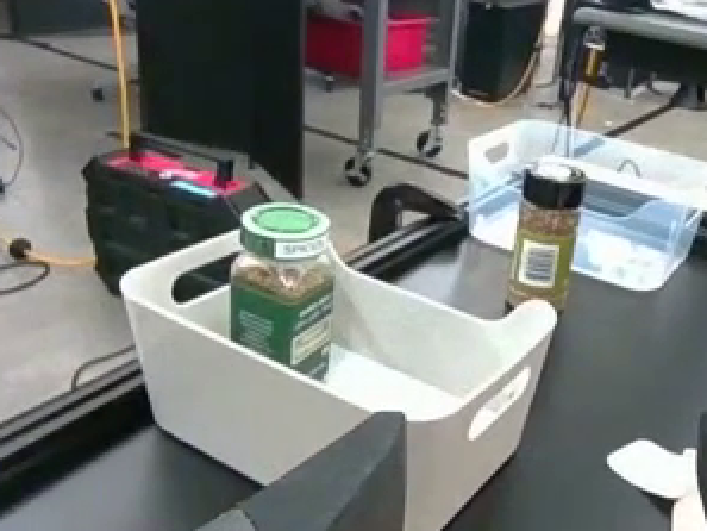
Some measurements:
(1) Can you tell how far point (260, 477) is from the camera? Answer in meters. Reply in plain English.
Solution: 0.38 meters from the camera.
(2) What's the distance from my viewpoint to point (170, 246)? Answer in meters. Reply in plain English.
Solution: Close to 2.13 meters.
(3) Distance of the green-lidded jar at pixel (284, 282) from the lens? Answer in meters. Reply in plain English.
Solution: About 0.40 meters.
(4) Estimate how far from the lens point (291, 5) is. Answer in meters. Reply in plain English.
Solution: 2.70 meters from the camera.
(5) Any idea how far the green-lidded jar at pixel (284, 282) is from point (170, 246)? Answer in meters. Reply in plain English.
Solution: roughly 1.78 meters
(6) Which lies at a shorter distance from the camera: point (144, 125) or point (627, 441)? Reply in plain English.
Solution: Point (627, 441) is the nearer one.
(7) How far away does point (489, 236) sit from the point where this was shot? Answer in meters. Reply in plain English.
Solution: 0.67 meters or so.
